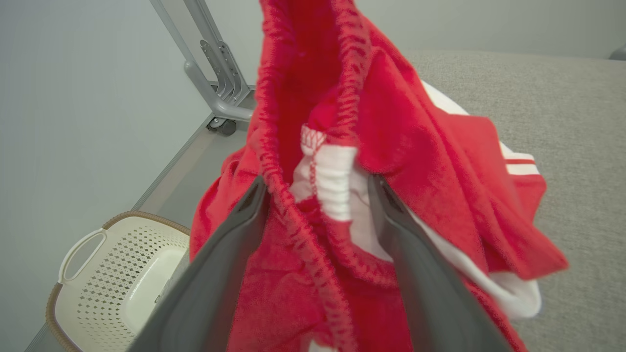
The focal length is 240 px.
From the camera's point of view, is the spot at pixel (435, 72) or the cream perforated basket @ (98, 274) farther away?
Answer:
the cream perforated basket @ (98, 274)
From the camera's point of view, is the spot at pixel (123, 236) or the caster @ (228, 127) farther away?
Answer:
the caster @ (228, 127)
From the camera's point of view, is the spot at pixel (64, 265) or the spot at pixel (542, 216) farther away?
Answer:
the spot at pixel (64, 265)
From the camera's point of view, is the spot at pixel (203, 134) or the spot at pixel (96, 114) farther away?
Answer:
the spot at pixel (203, 134)
